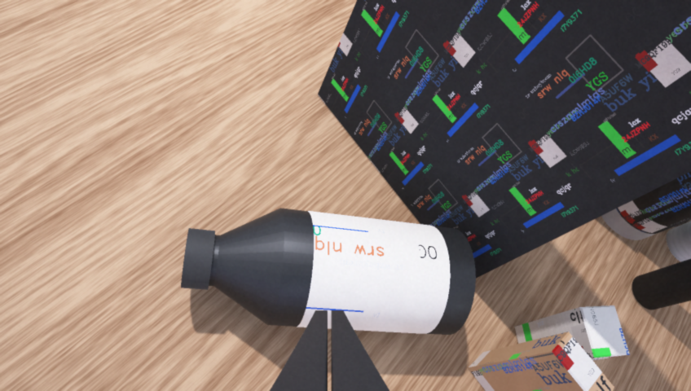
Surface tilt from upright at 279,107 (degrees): 90
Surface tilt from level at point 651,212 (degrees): 90
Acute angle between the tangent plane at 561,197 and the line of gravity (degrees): 0
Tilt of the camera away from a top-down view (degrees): 30
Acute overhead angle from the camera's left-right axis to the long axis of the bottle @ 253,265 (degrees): 0
